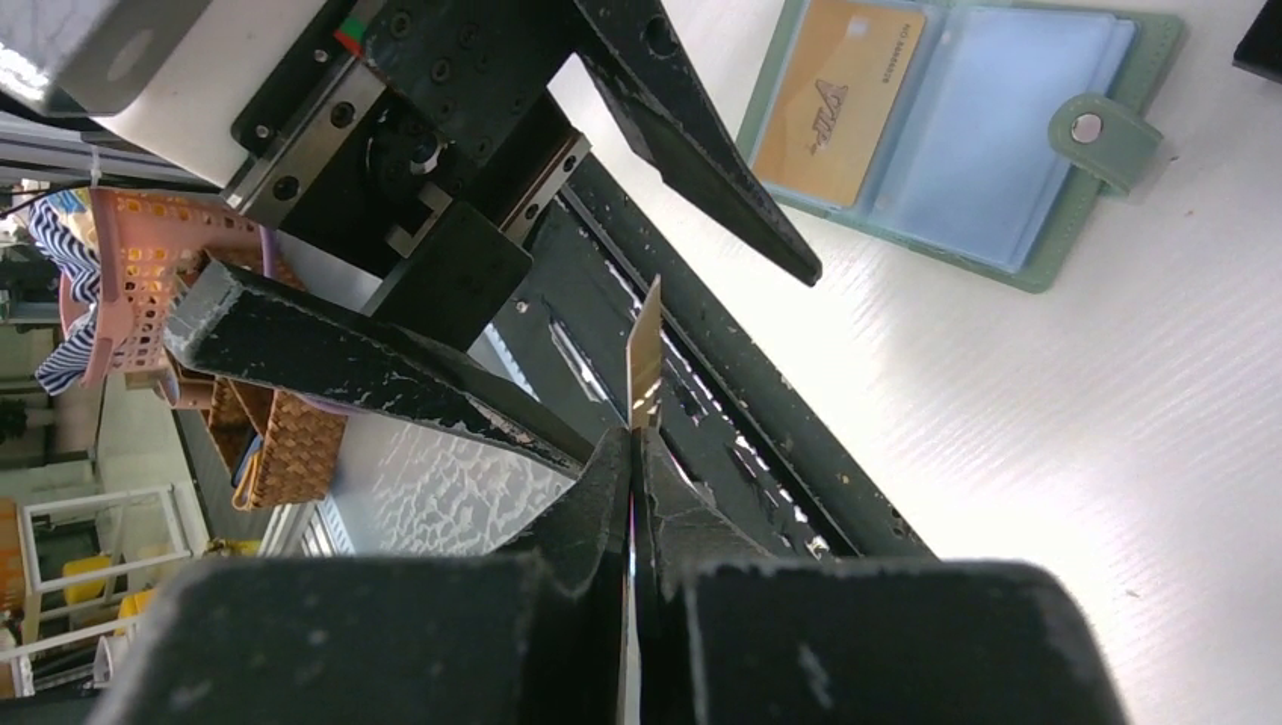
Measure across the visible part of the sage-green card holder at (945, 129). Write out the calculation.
Physical size ≈ 16.9 cm
Opposite edges: (773, 39), (1147, 170)
Apparent size = √((1147 - 773)² + (170 - 39)²) = 396 px
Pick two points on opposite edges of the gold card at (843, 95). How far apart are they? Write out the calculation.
Physical size ≈ 5.3 cm
Opposite edges: (784, 75), (889, 112)
Apparent size = √((889 - 784)² + (112 - 75)²) = 111 px
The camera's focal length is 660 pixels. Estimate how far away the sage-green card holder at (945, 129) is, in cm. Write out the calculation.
Distance from the camera = focal length · physical size / apparent size = 660 · 16.9 / 396 = 28.2 cm
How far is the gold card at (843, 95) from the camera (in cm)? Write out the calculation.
Distance from the camera = focal length · physical size / apparent size = 660 · 5.3 / 111 = 31.5 cm
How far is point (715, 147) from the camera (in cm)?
16.5
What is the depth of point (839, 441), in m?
0.326
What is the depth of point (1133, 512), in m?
0.245
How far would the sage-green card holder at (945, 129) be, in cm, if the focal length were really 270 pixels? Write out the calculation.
Distance from the camera = focal length · physical size / apparent size = 270 · 16.9 / 396 = 11.5 cm
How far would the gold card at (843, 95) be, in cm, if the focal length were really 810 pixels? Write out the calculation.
Distance from the camera = focal length · physical size / apparent size = 810 · 5.3 / 111 = 38.7 cm
